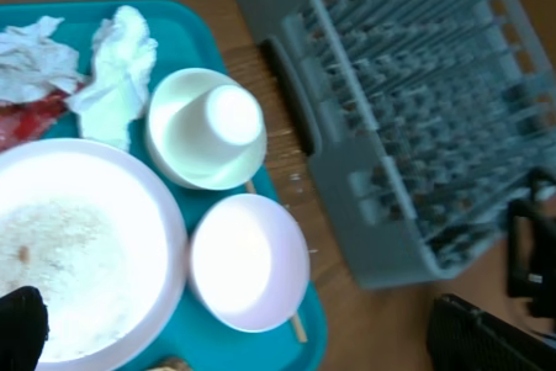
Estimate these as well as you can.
Estimate how far the plate at column 53, row 254 sits to the left or right of the gripper tips. In m, please. Round it. Answer in JSON. Count right as positive.
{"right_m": -0.14}
How far forward along the approach axis does the plate at column 53, row 254 sit relative to the gripper's fingertips (m)? Round it. Answer in JSON.
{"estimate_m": 0.18}
